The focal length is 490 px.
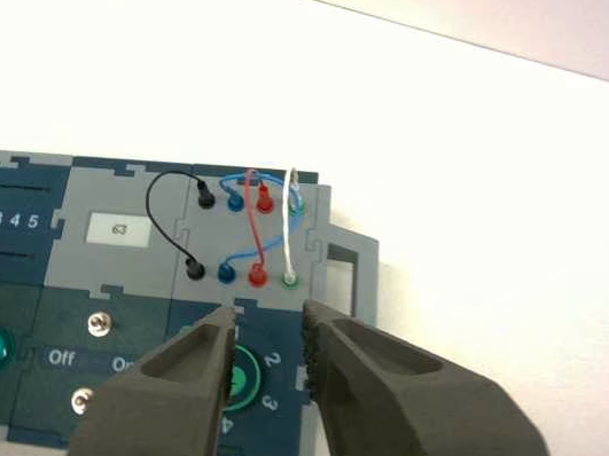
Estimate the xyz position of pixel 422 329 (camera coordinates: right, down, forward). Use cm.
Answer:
(9.9, 8.7, 43.2)

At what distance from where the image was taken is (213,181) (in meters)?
0.377

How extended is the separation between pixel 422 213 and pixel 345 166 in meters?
0.084

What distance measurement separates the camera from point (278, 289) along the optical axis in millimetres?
351

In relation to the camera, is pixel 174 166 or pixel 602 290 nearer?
pixel 174 166

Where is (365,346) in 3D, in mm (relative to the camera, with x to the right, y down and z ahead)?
(12, 25, 106)

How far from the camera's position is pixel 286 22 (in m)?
0.535

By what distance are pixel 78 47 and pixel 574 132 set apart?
0.518 m

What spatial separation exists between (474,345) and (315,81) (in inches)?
11.56

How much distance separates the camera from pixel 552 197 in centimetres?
48.0

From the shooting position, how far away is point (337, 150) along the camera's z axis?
485 millimetres

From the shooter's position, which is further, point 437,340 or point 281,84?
point 281,84

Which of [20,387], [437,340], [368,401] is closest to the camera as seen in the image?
[368,401]

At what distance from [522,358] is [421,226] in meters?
0.137

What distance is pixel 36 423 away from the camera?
312mm

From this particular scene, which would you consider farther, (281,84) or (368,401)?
(281,84)

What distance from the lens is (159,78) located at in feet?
1.653

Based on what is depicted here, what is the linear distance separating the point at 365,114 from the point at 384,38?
0.316 ft

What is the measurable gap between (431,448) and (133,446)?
0.043 m

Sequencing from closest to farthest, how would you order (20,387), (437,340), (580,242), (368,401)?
1. (368,401)
2. (20,387)
3. (437,340)
4. (580,242)

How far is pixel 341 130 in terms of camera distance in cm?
49.3

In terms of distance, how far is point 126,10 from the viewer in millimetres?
532

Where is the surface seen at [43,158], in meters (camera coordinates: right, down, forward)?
(-0.215, -0.057, 0.376)
